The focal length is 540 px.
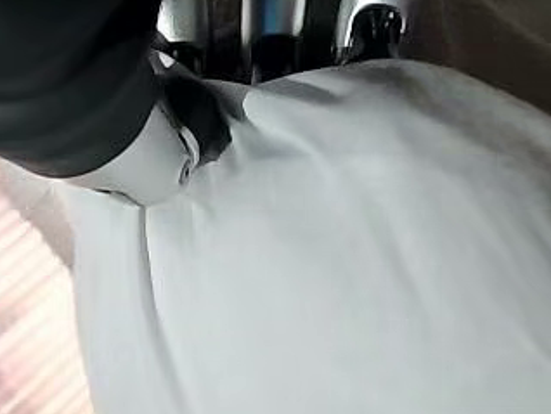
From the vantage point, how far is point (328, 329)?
110 millimetres

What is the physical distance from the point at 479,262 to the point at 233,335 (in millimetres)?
49

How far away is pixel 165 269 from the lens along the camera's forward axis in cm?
11.8

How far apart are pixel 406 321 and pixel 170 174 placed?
5.3cm

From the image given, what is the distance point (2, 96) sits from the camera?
0.205 feet

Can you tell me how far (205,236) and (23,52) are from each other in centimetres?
6.3

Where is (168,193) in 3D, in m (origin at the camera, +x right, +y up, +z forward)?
(-0.022, 0.003, 0.113)

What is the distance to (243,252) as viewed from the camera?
112mm

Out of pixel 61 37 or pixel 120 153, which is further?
pixel 120 153

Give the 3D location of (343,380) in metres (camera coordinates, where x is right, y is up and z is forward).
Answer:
(0.013, -0.034, 0.109)

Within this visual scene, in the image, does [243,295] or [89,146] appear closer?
[89,146]

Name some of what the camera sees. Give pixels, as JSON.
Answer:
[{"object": "white cloth", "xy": [394, 336]}]

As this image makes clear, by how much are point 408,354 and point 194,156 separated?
5.6 cm

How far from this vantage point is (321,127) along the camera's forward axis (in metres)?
0.11

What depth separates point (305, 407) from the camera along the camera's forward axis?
0.11 metres

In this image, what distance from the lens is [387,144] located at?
0.11m

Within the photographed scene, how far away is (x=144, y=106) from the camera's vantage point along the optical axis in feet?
0.28

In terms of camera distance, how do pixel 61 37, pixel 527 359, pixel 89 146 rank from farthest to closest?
pixel 527 359
pixel 89 146
pixel 61 37
